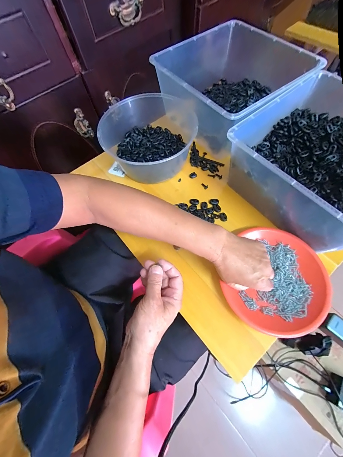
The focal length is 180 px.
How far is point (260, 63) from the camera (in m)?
0.432
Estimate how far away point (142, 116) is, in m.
0.423
